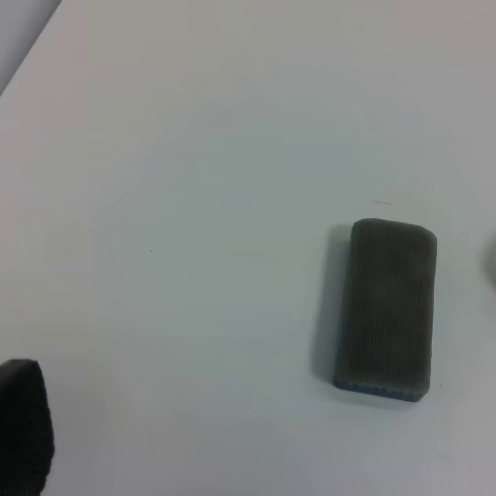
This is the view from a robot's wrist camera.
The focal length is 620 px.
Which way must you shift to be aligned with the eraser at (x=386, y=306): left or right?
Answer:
right
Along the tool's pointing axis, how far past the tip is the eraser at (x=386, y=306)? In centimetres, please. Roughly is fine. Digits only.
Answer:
19
